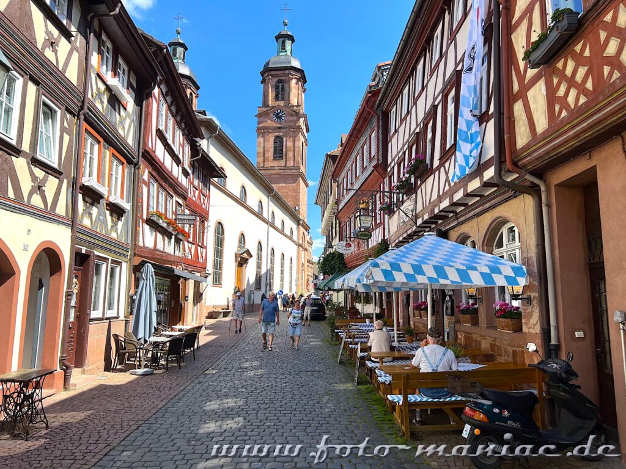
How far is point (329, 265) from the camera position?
28.6 m

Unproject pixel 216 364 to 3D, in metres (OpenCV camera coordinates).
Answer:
(-2.30, 3.10, 11.52)

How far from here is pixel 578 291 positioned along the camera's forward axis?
604cm

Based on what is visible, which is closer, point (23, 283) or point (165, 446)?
point (165, 446)

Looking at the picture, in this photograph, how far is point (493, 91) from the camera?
7641 mm

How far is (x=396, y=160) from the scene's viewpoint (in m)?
16.0

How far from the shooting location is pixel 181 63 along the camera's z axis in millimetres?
45594

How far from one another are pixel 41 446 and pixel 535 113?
7162mm

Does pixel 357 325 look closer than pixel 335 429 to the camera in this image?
No

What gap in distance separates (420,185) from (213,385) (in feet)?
23.0

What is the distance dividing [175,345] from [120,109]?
18.7 feet

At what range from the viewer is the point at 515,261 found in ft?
26.1

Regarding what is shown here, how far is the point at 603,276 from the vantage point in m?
5.83

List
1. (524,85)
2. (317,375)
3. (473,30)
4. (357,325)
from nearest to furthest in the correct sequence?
(524,85) → (473,30) → (317,375) → (357,325)

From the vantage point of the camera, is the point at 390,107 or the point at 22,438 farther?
the point at 390,107

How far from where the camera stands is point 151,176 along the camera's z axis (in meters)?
14.2

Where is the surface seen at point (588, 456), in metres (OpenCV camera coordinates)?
(2.73, 2.20, 4.78)

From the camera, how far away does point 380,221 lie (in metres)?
18.7

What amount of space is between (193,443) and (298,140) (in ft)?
178

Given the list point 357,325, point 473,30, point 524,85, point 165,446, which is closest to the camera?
point 165,446

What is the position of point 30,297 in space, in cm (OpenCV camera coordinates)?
(-496, 111, 846)

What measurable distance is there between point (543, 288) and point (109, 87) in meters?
9.48

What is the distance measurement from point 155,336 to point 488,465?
10442 mm
